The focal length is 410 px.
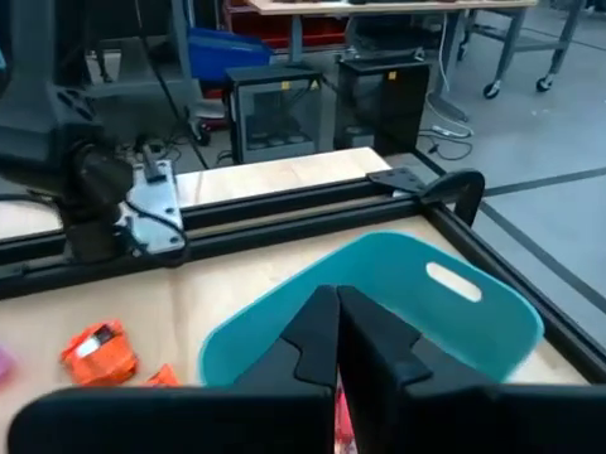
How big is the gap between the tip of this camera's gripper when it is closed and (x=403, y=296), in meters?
0.26

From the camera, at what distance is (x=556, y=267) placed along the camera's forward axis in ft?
5.66

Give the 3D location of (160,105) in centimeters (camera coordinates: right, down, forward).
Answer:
(-92.0, -78.8, 264.0)

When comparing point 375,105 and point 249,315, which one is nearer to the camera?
point 249,315

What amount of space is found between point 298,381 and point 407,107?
257.2 cm

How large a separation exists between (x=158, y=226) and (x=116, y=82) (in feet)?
7.91

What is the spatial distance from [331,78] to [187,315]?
272.2 cm

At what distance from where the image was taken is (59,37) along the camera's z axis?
31.4 centimetres

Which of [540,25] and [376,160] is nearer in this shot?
[376,160]

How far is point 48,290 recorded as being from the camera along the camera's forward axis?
387mm

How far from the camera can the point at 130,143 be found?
2624 mm

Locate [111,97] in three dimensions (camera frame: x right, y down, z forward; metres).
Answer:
(-1.189, -0.804, 2.524)

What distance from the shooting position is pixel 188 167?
2.32 metres

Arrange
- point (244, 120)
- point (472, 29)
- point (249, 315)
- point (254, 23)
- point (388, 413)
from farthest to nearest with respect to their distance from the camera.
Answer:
point (472, 29) → point (254, 23) → point (244, 120) → point (249, 315) → point (388, 413)

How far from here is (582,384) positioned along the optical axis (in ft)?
1.06

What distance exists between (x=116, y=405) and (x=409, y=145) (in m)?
2.72

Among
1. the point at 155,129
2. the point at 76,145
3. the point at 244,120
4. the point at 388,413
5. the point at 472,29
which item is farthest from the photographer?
the point at 472,29

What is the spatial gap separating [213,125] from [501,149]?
1.87m

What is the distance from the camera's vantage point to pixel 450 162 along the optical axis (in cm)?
250.7

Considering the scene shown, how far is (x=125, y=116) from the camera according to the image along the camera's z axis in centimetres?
258.5

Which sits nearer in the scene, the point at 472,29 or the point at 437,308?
the point at 437,308

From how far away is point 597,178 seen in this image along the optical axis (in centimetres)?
237.8

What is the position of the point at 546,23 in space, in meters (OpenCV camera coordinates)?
(2.468, -2.072, 4.189)

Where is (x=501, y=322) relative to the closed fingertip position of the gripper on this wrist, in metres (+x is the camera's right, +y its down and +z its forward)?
(0.134, 0.049, 0.186)

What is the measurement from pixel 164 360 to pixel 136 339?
35mm

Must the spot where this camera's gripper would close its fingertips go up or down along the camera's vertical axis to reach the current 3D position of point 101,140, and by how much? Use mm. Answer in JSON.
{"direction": "up", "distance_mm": 94}

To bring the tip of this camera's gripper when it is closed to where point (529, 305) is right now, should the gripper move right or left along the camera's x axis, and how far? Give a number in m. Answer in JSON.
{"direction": "right", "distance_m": 0.144}
